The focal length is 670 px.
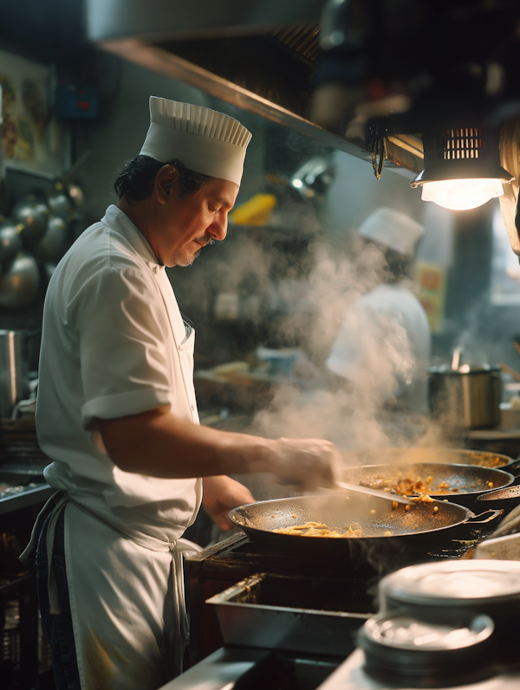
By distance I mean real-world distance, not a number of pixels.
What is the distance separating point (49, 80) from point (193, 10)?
513 centimetres

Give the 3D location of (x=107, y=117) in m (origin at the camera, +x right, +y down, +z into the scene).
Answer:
(-1.40, -2.09, 6.17)

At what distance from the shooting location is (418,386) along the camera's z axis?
454 centimetres

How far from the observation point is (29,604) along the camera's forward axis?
3062mm

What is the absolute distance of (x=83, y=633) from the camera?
1.81m

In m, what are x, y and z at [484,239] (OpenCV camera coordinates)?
(2.85, -1.34, 8.51)

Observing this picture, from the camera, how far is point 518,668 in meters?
1.04

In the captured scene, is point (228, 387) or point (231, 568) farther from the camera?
point (228, 387)

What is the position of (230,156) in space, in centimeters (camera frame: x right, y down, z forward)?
(-9, -58, 207)

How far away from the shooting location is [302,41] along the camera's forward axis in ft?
5.39

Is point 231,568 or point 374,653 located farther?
point 231,568

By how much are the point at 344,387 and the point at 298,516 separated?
7.63ft

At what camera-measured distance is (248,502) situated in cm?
230

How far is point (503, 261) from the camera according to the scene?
8438 mm

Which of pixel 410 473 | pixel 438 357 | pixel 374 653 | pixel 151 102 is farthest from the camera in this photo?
pixel 438 357

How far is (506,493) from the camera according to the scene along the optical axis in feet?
7.19

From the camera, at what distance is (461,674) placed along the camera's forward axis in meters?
0.99

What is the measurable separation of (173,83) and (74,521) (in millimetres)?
5295

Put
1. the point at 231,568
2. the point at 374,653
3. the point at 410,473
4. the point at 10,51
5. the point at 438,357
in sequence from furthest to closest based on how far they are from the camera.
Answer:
the point at 438,357
the point at 10,51
the point at 410,473
the point at 231,568
the point at 374,653

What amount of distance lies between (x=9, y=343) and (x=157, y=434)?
2607 millimetres

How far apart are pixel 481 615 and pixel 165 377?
2.99 feet

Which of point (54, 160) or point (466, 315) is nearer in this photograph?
point (54, 160)

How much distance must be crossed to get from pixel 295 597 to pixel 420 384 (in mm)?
3098
